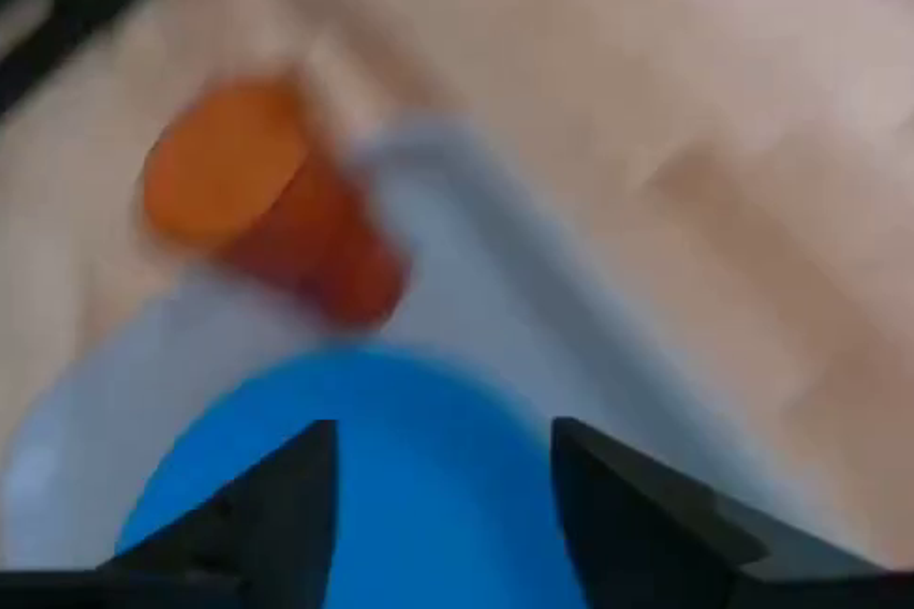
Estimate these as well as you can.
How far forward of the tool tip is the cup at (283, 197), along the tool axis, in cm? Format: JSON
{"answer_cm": 12.7}
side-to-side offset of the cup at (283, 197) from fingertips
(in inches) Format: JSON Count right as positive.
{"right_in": -2.0}
